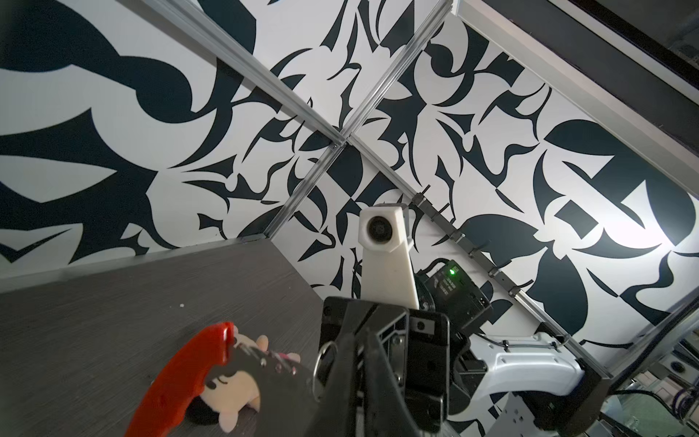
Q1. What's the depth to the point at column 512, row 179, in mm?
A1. Approximately 745 mm.

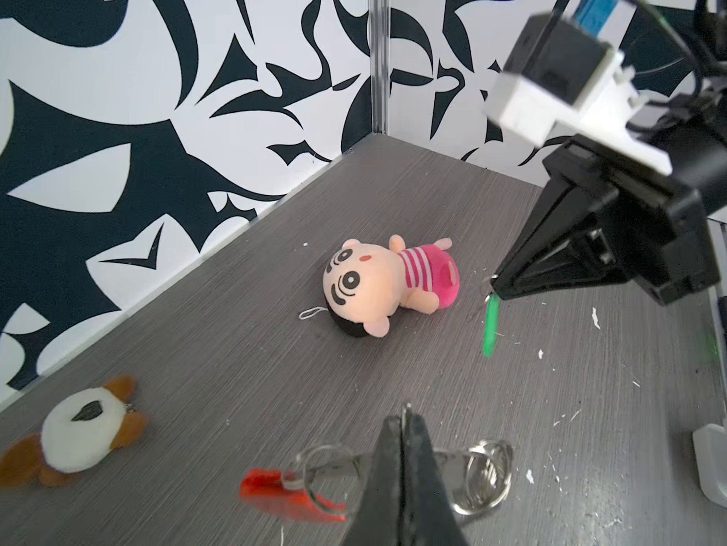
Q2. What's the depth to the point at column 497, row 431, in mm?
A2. Approximately 329 mm.

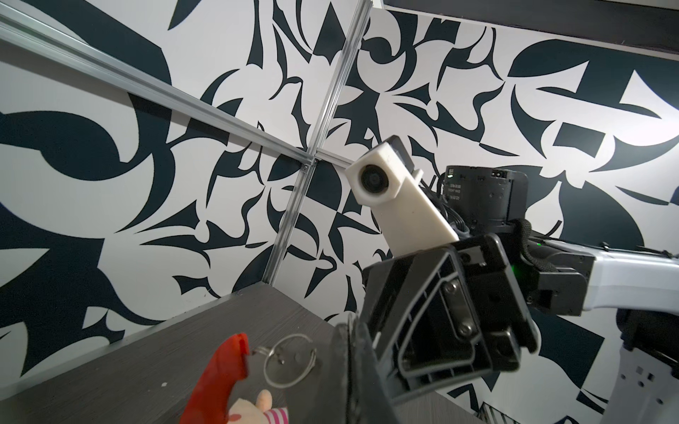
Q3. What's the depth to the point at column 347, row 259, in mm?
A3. Approximately 777 mm.

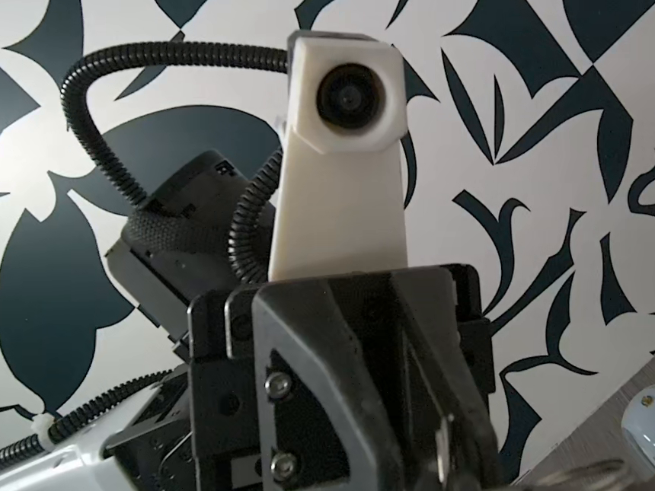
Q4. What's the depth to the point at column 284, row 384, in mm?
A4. Approximately 145 mm.

